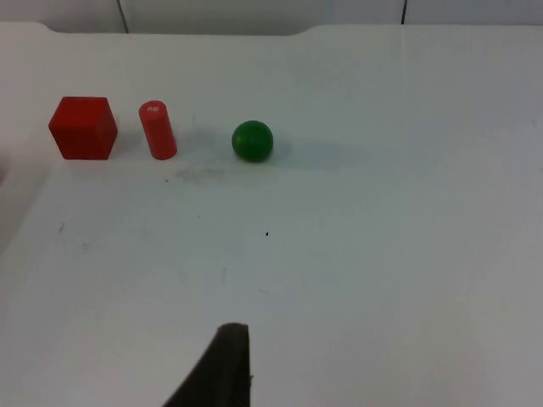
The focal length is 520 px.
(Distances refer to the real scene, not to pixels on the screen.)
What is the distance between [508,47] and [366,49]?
0.599ft

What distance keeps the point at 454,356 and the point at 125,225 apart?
0.322 meters

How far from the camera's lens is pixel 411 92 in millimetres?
628

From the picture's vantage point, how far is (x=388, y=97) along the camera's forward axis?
626mm

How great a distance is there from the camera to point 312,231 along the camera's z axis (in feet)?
1.633

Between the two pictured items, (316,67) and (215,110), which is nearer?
(215,110)

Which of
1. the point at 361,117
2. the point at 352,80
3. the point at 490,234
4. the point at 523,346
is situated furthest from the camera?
the point at 352,80

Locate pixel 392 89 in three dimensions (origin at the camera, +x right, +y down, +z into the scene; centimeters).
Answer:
(14.9, -15.8, 63.5)

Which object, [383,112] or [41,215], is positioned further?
[383,112]

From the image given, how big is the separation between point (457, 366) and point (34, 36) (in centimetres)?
70.8

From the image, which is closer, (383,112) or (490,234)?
(490,234)

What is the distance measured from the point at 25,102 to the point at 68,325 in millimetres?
342

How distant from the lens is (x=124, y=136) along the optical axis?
603 mm

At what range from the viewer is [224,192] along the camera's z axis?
0.537 m

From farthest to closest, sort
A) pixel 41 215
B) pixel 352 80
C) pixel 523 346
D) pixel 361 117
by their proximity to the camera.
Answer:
pixel 352 80 → pixel 361 117 → pixel 41 215 → pixel 523 346

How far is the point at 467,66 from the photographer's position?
657 millimetres

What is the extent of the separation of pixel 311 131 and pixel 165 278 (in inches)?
9.53

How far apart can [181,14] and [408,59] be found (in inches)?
12.89

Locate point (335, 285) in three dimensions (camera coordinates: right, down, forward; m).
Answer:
(0.057, 0.060, 0.456)

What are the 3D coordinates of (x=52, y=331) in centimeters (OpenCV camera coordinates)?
(-18.5, 9.6, 44.2)

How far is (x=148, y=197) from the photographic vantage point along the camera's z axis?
53.6 cm

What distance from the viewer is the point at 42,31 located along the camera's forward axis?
76.2cm

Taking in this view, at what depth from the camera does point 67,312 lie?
453 millimetres
